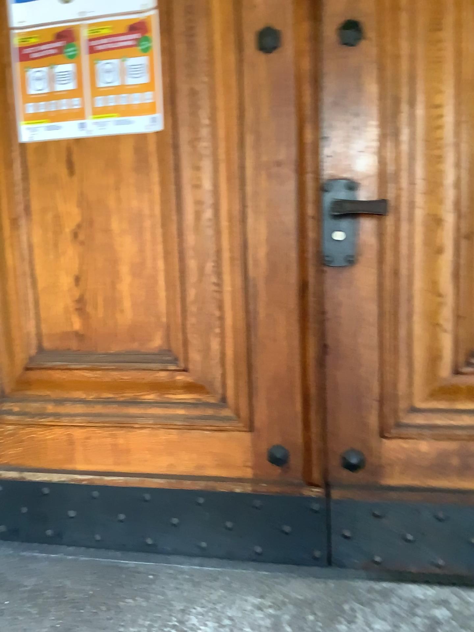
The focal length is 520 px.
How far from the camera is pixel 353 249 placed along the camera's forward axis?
1358 millimetres

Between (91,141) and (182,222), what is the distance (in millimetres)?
341

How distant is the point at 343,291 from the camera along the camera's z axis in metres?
1.38

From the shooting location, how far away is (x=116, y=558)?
1520 millimetres

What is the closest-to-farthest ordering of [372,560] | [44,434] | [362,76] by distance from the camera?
[362,76], [372,560], [44,434]

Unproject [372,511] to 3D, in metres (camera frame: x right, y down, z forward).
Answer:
(0.37, 0.55, 1.42)

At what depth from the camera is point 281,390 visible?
1.44 meters

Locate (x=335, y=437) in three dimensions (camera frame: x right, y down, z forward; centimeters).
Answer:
(27, 35, 143)

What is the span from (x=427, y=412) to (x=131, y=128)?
3.58ft

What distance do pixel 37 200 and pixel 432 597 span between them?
1.50m

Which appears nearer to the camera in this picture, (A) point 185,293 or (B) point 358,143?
(B) point 358,143

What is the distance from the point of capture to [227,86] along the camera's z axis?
1.35 meters

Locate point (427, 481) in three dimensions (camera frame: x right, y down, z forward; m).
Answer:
(0.51, 0.46, 1.40)

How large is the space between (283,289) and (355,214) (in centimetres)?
27

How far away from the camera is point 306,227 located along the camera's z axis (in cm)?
137

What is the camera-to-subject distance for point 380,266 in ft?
4.44

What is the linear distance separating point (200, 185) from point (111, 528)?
104 centimetres

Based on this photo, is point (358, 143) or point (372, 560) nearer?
point (358, 143)

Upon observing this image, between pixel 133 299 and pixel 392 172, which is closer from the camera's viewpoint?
pixel 392 172

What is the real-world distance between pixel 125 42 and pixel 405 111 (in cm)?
75

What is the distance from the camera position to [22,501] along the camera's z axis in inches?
63.9

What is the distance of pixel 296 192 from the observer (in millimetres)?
1360

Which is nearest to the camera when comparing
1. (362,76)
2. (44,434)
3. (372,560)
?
(362,76)
